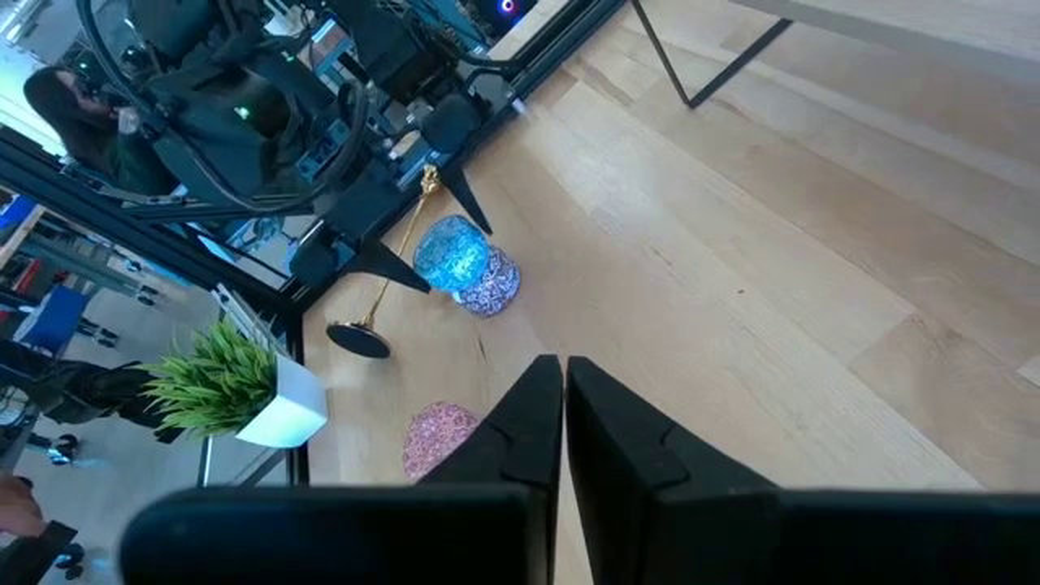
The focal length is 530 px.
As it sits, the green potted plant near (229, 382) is 14.6 centimeters tall.
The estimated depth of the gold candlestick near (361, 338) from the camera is 51.7 centimeters.
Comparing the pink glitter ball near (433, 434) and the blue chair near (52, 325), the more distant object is the blue chair.
